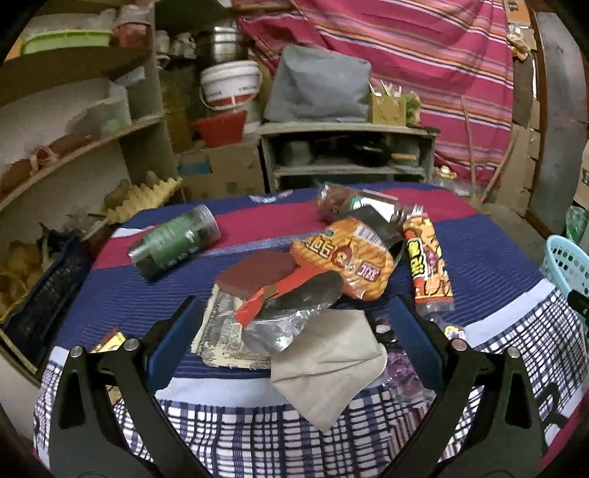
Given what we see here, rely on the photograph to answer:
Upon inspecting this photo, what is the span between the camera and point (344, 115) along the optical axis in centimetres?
85.7

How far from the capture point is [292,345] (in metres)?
0.140

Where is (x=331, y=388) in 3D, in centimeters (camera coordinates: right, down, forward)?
(2.6, 10.9, 13.3)

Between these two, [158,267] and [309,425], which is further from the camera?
[158,267]

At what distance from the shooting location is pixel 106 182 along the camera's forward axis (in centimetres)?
64.7

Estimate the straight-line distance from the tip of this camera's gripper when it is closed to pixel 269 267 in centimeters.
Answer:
11.5

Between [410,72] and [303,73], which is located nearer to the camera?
[303,73]

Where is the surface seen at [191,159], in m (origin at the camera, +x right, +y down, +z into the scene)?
(-0.398, -0.291, 0.787)

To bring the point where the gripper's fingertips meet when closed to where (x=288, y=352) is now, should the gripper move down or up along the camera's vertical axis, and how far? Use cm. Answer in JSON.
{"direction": "down", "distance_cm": 4.4}

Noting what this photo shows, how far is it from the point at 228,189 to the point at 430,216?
721 mm

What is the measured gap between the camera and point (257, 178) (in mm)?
811

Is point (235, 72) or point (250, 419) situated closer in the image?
point (250, 419)

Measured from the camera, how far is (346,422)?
4.78 inches

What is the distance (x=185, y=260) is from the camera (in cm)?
29.4

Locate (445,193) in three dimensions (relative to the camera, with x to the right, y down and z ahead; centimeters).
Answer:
(29.4, -8.0, 37.0)

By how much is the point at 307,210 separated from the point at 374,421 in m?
0.301

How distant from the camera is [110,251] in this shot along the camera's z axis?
31.7cm

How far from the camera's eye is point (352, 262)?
0.197 metres

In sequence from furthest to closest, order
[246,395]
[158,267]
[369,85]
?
[369,85]
[158,267]
[246,395]

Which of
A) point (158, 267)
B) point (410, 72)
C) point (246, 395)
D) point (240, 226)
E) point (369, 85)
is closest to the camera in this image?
point (246, 395)

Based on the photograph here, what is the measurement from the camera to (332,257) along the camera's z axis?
8.21 inches

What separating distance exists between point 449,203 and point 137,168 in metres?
1.061

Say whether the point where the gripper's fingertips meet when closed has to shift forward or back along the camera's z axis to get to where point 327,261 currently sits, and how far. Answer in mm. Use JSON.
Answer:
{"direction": "forward", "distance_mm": 80}

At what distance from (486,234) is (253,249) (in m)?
0.355

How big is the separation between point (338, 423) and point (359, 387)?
1.33 inches

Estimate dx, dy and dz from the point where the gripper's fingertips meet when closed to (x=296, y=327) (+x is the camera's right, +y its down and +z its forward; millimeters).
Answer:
(1, 15, -15)

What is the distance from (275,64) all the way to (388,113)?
67.8 centimetres
